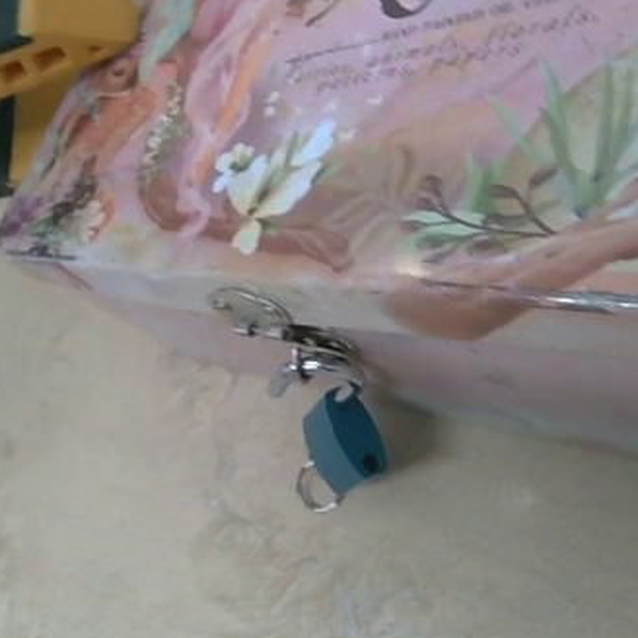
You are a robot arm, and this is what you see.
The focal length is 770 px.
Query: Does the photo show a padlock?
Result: Yes.
